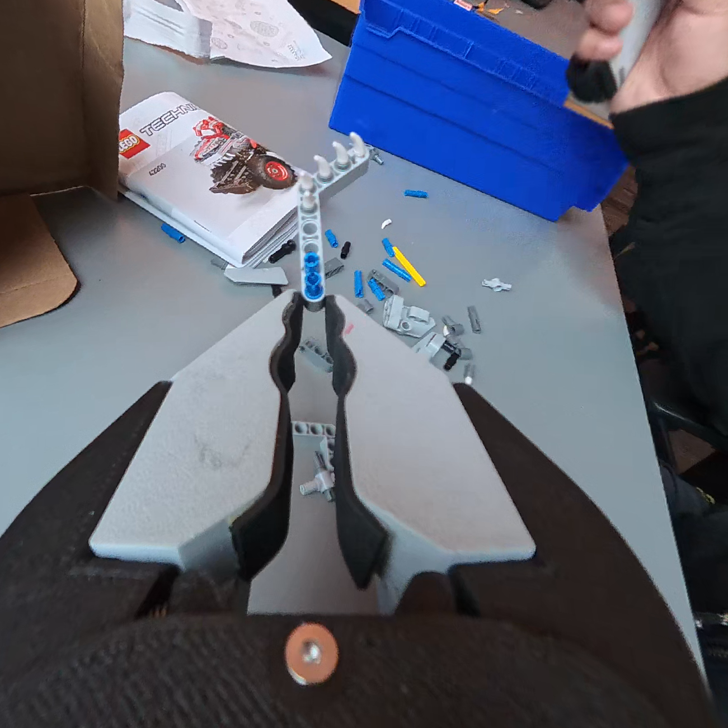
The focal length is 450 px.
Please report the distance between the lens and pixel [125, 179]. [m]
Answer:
0.252 metres
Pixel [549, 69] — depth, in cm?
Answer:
55.5 centimetres
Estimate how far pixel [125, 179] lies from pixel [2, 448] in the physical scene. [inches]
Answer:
6.7 inches
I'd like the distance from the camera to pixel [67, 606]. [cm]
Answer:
5.6 centimetres
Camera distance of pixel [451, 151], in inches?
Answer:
17.4 inches
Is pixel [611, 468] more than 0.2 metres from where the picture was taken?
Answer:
yes
